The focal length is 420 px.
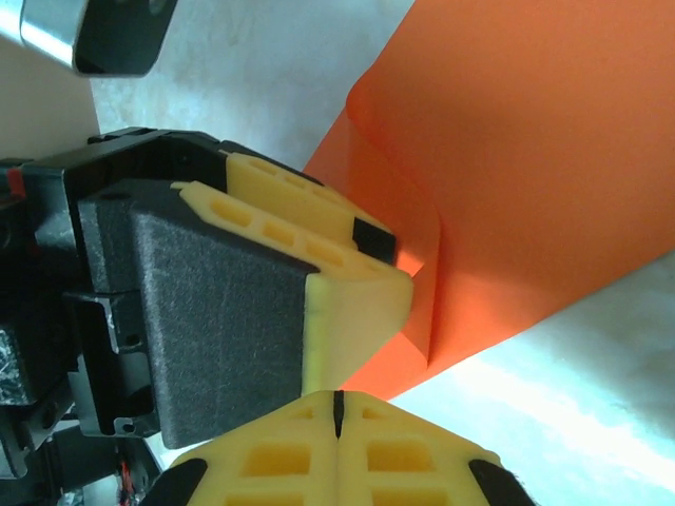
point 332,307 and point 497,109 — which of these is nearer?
point 332,307

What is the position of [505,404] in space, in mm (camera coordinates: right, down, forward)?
(48, 42, 118)

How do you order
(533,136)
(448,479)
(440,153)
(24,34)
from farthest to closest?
(440,153) → (533,136) → (24,34) → (448,479)

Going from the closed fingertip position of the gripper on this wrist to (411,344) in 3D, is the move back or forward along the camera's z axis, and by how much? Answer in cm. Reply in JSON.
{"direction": "forward", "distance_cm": 4.6}

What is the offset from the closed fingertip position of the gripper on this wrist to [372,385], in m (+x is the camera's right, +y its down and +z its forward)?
(0.013, 0.013, 0.064)

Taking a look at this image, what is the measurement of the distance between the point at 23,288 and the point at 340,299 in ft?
0.222

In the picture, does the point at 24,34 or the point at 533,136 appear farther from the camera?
the point at 533,136

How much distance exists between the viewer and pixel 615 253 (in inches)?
3.68

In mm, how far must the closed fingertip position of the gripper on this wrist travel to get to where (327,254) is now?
37

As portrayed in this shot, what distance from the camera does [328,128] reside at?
16.2cm

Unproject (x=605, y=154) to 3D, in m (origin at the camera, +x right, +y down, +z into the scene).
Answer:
(0.061, -0.023, 0.093)

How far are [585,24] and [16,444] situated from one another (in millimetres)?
159

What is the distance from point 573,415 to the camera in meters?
0.104

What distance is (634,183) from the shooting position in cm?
9.0

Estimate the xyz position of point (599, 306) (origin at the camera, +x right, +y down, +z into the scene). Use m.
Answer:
(0.062, 0.012, 0.097)

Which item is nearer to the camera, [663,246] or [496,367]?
[663,246]

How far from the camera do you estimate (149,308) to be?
8.8cm

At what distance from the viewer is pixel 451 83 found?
0.394ft

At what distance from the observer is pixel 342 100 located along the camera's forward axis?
0.509 feet

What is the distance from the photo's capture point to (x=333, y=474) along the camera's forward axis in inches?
2.40

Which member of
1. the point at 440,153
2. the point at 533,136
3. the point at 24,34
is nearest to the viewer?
the point at 24,34

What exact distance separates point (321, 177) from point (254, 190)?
1.65 inches

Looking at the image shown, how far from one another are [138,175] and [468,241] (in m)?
0.096

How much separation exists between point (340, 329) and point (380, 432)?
2.7 centimetres

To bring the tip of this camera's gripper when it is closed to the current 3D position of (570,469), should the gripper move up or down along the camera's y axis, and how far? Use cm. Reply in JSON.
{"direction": "down", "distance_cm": 2.0}

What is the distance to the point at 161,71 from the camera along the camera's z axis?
0.935 ft
